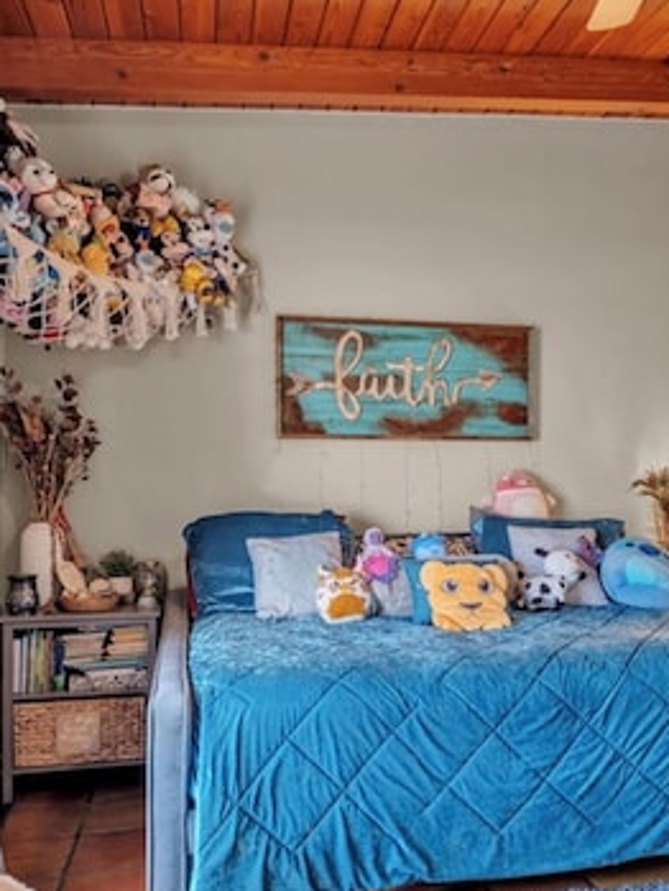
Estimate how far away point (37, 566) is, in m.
3.080
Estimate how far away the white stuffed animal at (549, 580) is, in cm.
307.8
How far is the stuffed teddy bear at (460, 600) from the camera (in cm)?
279.3
